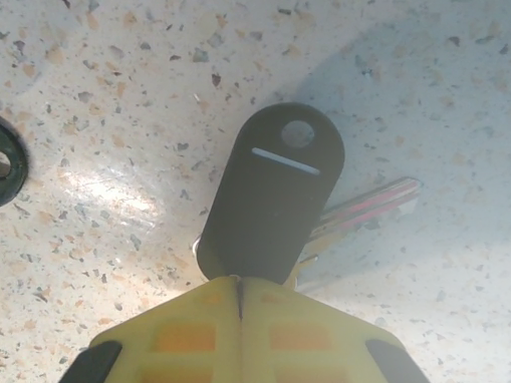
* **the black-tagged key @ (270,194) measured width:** 2.2 cm
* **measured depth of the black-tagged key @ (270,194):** 8.3 cm
